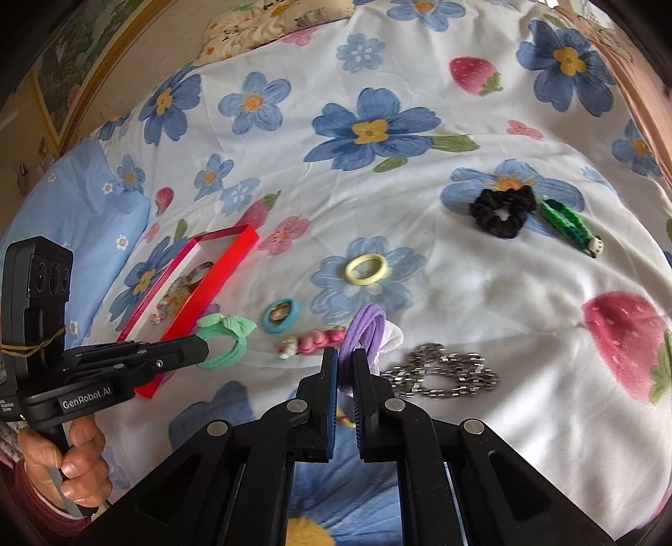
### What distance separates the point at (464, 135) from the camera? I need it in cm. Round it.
36 cm

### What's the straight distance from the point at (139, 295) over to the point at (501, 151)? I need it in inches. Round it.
30 in

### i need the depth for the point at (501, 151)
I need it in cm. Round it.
31 cm

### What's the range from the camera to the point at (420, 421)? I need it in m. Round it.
0.07 m

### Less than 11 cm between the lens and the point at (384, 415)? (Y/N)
Y

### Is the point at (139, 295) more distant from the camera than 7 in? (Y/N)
Y

